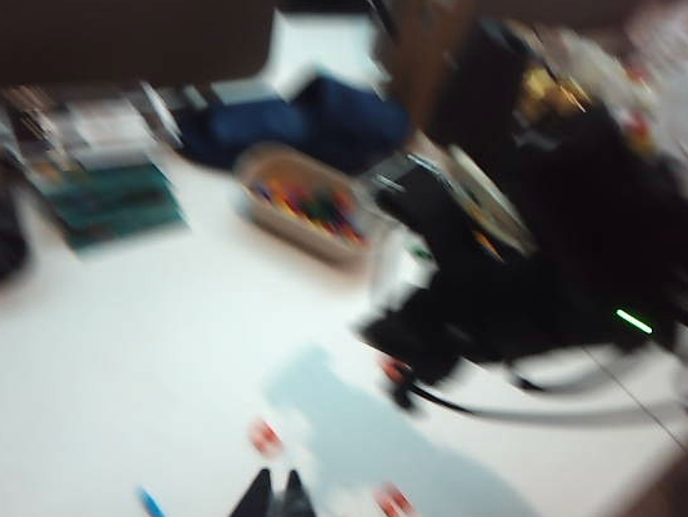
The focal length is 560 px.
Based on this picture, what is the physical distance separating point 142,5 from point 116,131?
0.169 m

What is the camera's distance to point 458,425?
1.872 feet

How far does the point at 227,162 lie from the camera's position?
0.749 m

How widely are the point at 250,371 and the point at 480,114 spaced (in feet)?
1.800

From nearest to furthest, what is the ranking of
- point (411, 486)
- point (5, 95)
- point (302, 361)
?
point (411, 486)
point (302, 361)
point (5, 95)

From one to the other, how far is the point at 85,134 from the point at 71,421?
0.315 meters

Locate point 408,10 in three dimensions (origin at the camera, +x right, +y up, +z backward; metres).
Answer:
(0.087, 0.333, -0.770)

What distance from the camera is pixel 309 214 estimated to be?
711mm

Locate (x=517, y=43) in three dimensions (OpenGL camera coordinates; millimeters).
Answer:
(251, 311, -832)

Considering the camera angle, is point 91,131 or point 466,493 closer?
point 466,493

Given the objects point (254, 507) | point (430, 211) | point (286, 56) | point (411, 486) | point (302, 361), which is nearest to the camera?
point (254, 507)

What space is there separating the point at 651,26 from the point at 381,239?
88.3 cm

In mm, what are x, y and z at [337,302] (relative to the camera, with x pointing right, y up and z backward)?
(-7, -51, -646)

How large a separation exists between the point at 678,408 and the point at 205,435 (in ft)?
1.721

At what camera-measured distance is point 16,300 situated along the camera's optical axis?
1.802 ft

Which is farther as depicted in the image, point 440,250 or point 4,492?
point 4,492

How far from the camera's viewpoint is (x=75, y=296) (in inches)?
22.34

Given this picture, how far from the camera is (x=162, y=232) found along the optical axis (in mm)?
655

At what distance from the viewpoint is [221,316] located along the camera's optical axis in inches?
23.34

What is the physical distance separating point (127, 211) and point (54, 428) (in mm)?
256

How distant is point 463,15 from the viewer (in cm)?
74.7

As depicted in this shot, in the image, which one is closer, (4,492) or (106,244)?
(4,492)

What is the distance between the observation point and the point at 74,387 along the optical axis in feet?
1.650
